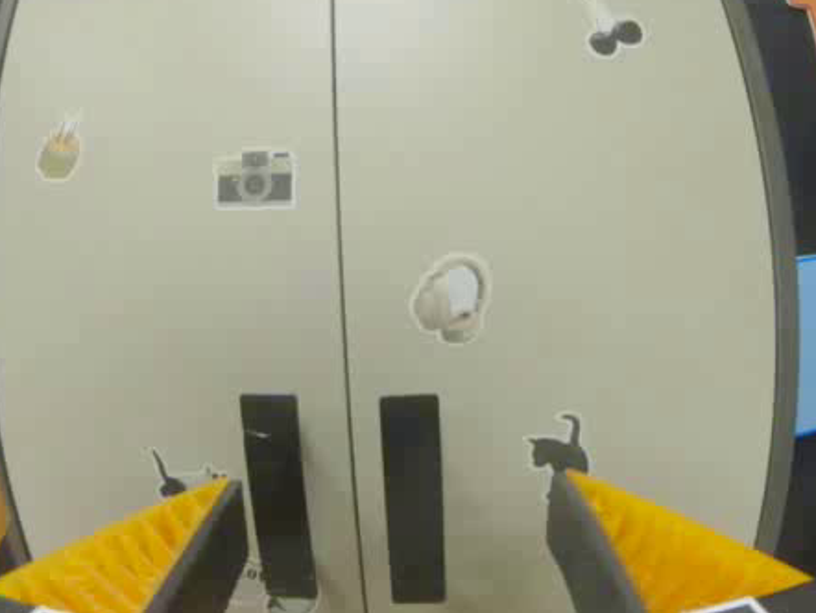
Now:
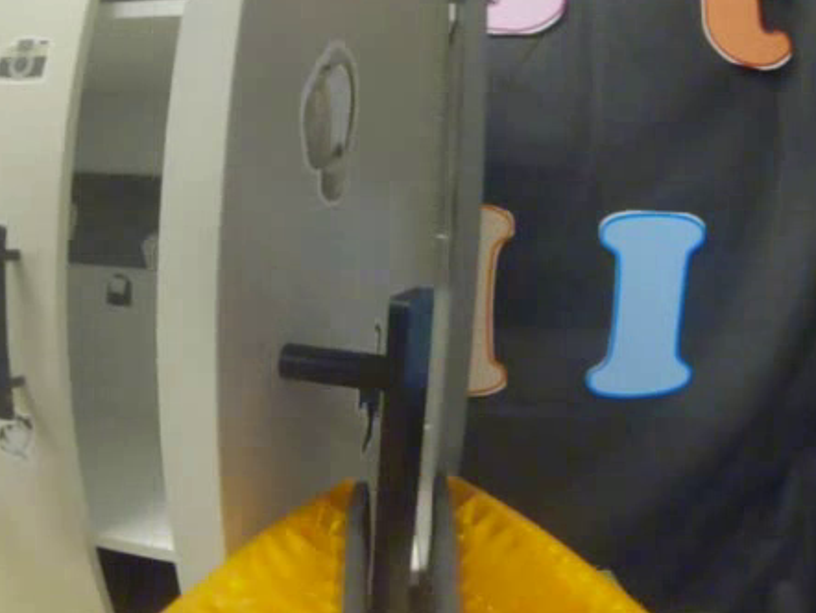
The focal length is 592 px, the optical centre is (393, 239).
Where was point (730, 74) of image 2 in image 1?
out of view
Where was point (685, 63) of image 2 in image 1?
[812, 103]
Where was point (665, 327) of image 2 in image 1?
out of view
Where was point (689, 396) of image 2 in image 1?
out of view
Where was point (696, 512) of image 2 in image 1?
out of view
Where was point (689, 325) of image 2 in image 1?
out of view
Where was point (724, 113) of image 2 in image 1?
out of view
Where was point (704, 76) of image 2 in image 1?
out of view
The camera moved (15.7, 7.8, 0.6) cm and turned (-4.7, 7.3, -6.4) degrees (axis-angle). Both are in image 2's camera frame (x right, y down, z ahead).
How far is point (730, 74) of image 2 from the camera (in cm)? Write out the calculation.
In image 1: out of view, so can't triangulate
Depth by eye ≈ 88.7 cm
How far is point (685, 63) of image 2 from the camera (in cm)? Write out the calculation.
In image 1: (812, 103)
Lens distortion: too large to triangulate
Depth by eye ≈ 90.8 cm
